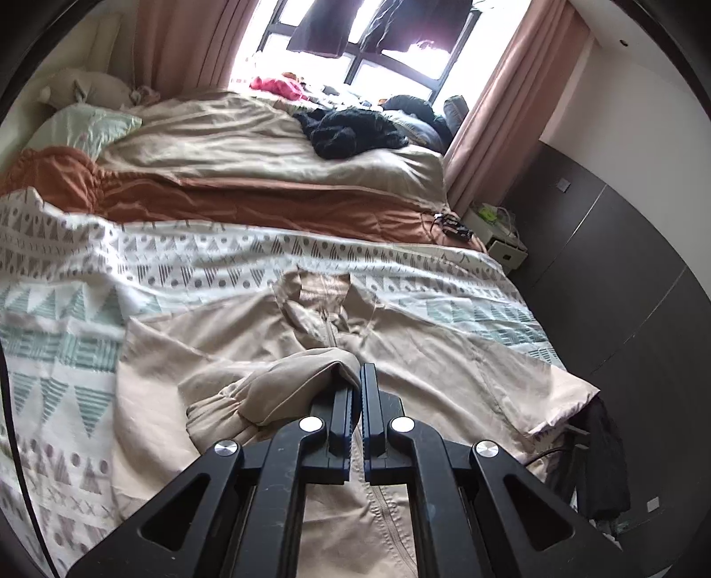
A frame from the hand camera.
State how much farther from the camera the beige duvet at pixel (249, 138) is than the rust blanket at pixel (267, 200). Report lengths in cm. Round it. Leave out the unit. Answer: 17
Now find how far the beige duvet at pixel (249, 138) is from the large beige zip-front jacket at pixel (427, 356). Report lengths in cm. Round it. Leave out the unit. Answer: 89
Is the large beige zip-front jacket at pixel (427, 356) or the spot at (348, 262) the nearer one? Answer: large beige zip-front jacket at pixel (427, 356)
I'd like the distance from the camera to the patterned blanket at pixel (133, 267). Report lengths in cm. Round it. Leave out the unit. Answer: 37
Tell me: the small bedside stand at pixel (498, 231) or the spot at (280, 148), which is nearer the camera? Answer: spot at (280, 148)
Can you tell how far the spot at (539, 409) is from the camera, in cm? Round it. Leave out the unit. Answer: 47
